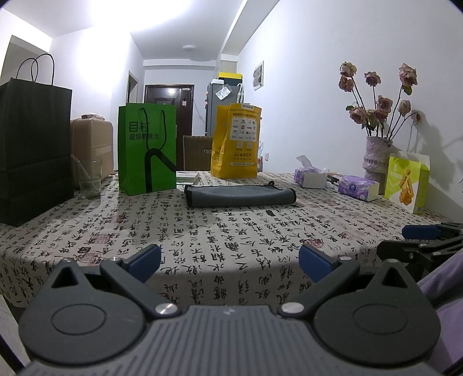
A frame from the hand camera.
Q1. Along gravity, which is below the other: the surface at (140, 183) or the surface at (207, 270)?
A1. surface at (207, 270)

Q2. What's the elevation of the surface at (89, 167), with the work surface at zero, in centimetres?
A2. 8.7

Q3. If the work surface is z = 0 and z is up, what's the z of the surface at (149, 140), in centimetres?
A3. 15.8

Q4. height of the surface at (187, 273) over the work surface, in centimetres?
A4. 0.0

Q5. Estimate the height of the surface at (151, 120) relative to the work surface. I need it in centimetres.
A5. 21.8

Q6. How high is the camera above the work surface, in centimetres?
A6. 17.3

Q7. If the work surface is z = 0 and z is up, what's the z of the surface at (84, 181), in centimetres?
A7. 4.7

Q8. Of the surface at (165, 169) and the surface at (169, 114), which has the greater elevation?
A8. surface at (169, 114)

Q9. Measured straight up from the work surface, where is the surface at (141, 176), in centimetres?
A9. 5.2

